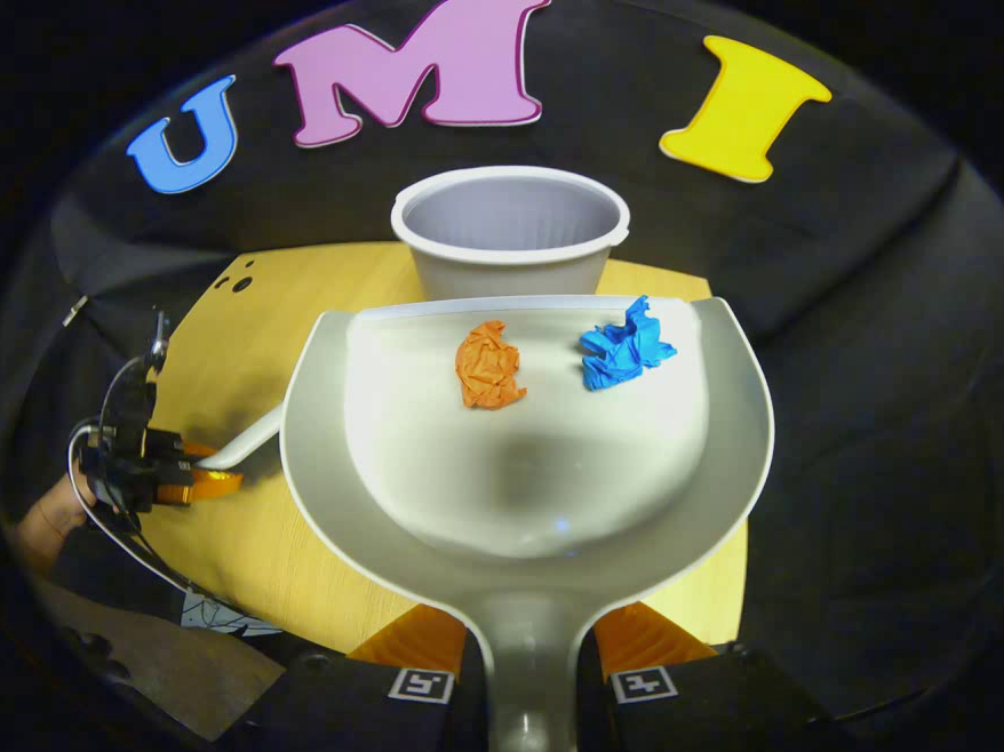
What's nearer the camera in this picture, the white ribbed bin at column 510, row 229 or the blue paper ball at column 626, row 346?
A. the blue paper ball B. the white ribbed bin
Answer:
A
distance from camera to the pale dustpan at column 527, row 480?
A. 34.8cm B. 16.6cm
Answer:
B
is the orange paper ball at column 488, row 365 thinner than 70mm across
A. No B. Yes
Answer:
B
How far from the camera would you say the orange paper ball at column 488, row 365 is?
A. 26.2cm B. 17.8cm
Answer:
B
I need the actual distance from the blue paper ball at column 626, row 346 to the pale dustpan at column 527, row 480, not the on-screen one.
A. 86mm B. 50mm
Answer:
A
